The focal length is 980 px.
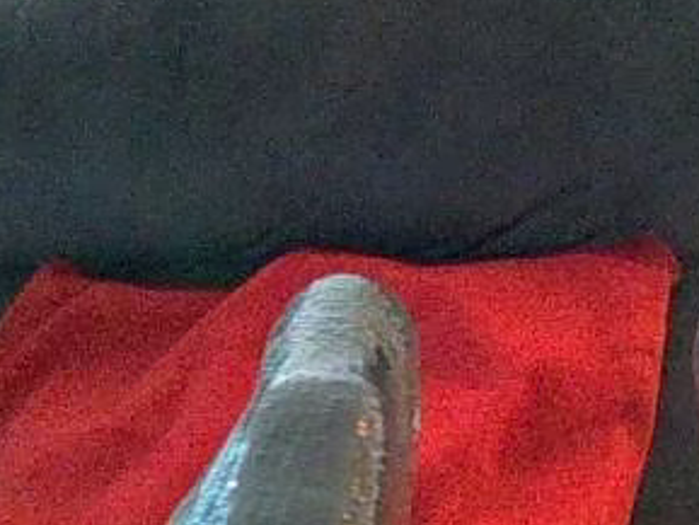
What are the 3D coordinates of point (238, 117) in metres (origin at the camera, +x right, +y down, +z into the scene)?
(-0.054, -0.072, 0.505)

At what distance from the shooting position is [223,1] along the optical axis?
1.646 ft

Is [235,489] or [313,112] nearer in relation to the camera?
[235,489]

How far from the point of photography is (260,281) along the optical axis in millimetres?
476

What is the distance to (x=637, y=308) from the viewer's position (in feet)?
1.394

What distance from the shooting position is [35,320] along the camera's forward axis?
565 millimetres

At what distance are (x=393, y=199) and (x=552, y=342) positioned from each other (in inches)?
4.54

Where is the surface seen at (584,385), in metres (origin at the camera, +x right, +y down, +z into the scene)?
(0.100, 0.053, 0.408)

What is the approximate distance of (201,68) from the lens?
1.671 feet

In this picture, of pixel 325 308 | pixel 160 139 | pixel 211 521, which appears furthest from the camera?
pixel 160 139

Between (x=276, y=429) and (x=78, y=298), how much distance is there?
0.506 meters

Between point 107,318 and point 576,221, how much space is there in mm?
252

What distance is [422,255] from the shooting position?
1.605 feet

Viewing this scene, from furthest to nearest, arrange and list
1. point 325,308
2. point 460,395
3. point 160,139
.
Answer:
point 160,139 → point 460,395 → point 325,308

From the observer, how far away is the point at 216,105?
50.9 cm

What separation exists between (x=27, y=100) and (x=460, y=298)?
0.277 meters

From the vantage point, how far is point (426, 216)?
0.480m

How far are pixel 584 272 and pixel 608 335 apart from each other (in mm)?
35

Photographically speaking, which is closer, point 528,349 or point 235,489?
point 235,489

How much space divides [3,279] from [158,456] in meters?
0.220

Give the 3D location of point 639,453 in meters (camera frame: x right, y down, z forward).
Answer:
(0.127, 0.084, 0.414)

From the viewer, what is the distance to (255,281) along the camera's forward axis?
1.571 ft
